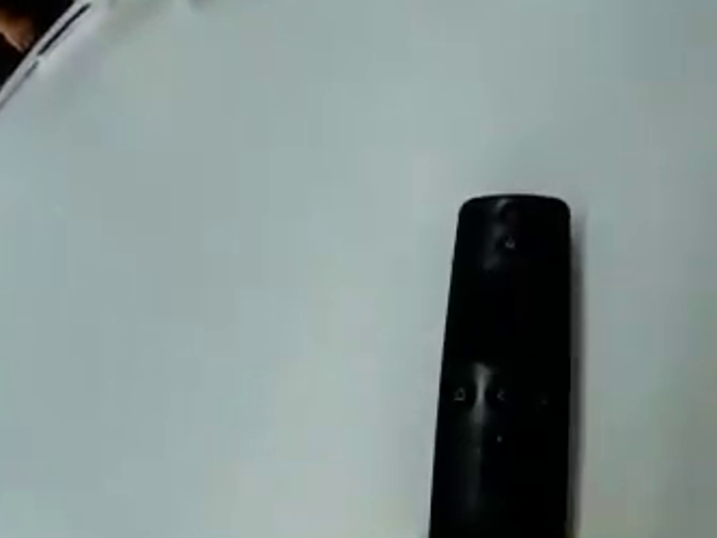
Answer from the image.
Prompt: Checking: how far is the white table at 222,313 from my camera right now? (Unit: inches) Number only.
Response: 6.9

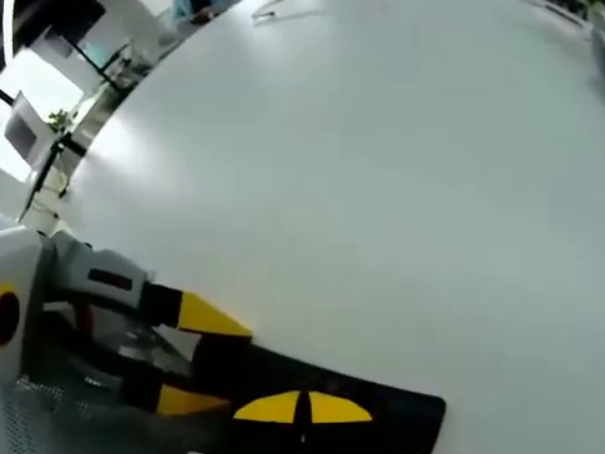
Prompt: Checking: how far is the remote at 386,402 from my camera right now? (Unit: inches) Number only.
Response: 3.9

